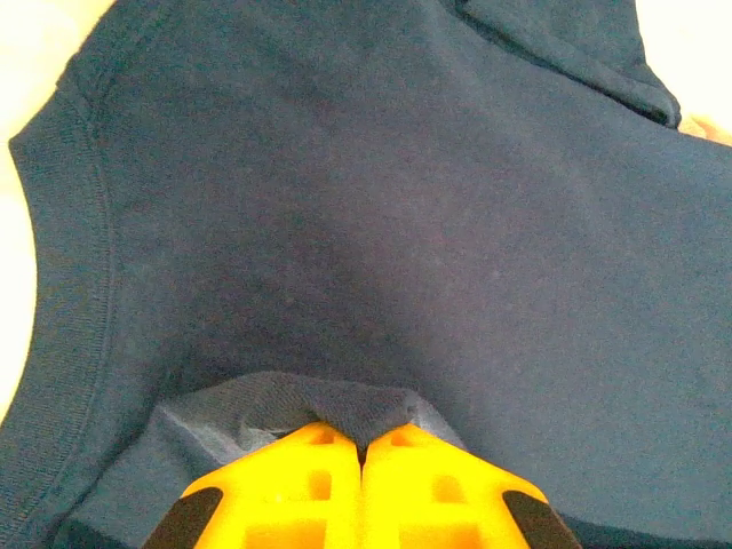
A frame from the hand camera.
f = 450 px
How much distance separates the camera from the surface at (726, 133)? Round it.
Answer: 26 cm
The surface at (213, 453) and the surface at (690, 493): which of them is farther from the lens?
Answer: The surface at (690, 493)
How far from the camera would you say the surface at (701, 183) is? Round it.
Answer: 25 cm
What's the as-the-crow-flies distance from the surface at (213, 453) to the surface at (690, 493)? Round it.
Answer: 29 cm
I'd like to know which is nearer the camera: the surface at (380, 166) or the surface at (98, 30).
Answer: The surface at (98, 30)
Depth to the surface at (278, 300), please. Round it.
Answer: 18 cm
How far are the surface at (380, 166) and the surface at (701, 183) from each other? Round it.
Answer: 20 cm
